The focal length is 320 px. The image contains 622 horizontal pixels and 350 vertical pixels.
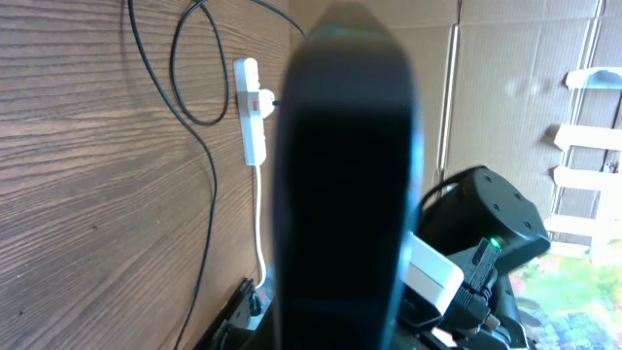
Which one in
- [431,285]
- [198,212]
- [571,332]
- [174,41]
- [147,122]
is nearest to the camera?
[431,285]

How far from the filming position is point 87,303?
0.998 ft

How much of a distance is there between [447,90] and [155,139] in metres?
0.738

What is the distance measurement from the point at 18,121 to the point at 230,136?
34.0 cm

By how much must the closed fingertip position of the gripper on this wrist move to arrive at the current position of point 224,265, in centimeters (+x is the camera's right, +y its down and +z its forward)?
(-15.7, 12.8, 47.1)

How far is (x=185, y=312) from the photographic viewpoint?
0.459 m

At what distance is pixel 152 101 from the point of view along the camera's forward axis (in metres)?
0.377

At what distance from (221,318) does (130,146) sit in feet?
1.180

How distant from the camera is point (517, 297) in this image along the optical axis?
0.969 metres

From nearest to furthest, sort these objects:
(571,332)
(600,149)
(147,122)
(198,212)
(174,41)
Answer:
(147,122)
(174,41)
(198,212)
(600,149)
(571,332)

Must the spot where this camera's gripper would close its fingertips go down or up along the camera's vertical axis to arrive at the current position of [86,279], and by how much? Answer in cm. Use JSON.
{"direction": "down", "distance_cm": 6.6}

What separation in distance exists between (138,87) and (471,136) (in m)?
0.810

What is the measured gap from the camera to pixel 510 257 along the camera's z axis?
8.55 inches

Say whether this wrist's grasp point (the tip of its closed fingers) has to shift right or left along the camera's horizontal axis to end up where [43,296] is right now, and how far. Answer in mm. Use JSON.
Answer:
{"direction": "left", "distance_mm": 226}

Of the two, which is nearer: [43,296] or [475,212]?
[475,212]

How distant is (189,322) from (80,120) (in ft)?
1.075

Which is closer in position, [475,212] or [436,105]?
[475,212]

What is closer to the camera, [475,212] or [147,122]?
[475,212]

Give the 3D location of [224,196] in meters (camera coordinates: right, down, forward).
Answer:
(-0.154, 0.037, 0.560)

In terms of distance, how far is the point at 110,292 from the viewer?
0.330m

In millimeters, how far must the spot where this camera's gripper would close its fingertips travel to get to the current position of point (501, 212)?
165

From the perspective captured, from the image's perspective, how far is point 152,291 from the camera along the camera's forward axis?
392mm

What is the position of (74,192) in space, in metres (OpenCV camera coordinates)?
(-0.217, 0.016, 0.286)

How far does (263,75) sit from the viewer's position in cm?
71.1

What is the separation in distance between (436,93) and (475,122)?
0.426 ft

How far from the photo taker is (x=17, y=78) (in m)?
0.239

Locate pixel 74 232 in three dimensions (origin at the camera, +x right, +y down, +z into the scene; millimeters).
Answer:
(-219, 52, 288)
